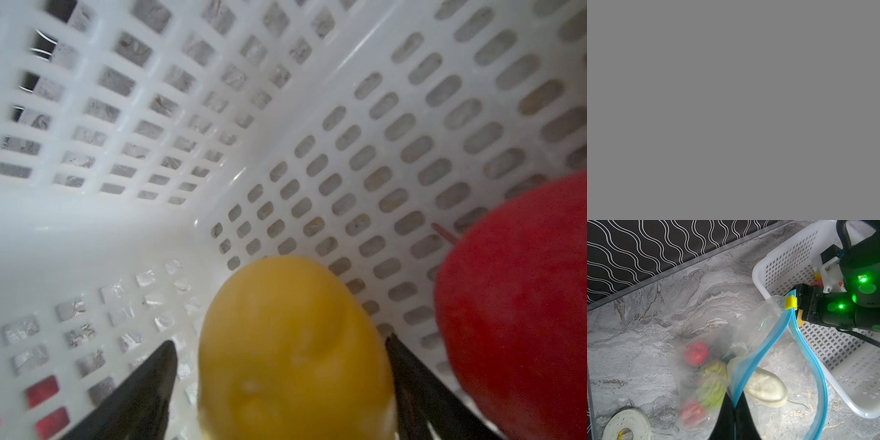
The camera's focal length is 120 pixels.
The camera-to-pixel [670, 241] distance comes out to 35.6 cm.
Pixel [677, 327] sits 37.3 cm from the camera.
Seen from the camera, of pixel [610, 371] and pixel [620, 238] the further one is pixel [610, 371].
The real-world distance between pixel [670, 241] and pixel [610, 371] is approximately 39.2 cm.
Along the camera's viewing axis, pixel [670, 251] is 38.1 cm out.
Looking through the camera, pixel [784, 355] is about 33.9 cm away.
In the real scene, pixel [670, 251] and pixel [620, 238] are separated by 11.5 cm, point to point.
